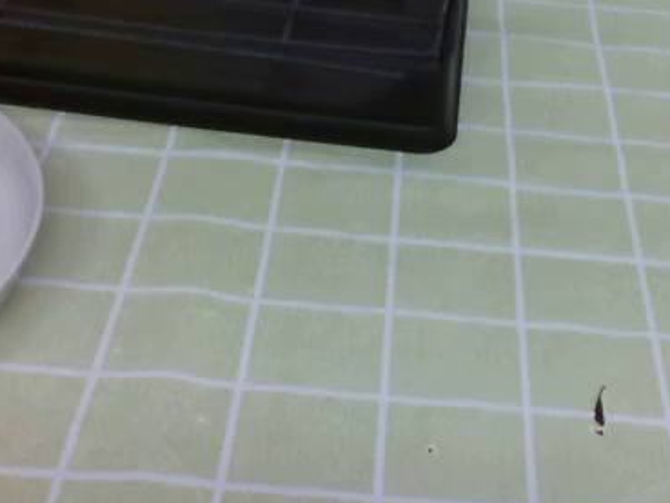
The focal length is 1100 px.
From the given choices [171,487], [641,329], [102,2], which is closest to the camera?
[171,487]

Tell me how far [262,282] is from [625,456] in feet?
0.49

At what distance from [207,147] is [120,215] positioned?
0.06 m

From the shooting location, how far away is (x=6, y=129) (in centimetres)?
47.0

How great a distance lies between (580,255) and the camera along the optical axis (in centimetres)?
44.8

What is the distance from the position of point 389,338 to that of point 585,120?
0.17 metres

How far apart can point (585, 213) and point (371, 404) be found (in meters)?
0.14

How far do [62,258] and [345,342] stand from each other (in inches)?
4.47

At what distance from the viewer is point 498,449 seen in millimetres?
377

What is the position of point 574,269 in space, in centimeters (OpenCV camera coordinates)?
(9.7, 0.7, 44.2)

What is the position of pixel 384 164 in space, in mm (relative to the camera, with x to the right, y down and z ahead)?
(21, -38, 480)

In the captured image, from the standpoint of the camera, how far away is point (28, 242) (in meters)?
0.42

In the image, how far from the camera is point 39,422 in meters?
0.37

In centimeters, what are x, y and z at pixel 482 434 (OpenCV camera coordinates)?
(5.1, 6.4, 38.1)

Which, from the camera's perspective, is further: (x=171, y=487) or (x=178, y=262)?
(x=178, y=262)

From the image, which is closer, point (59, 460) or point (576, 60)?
point (59, 460)

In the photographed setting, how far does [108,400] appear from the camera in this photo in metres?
0.38

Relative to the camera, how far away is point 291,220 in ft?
1.48

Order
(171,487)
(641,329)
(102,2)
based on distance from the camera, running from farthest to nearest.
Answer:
(102,2)
(641,329)
(171,487)

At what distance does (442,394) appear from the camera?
392 mm

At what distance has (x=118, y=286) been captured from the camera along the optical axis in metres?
0.42

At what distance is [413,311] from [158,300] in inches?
3.76

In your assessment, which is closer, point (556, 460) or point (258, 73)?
point (556, 460)
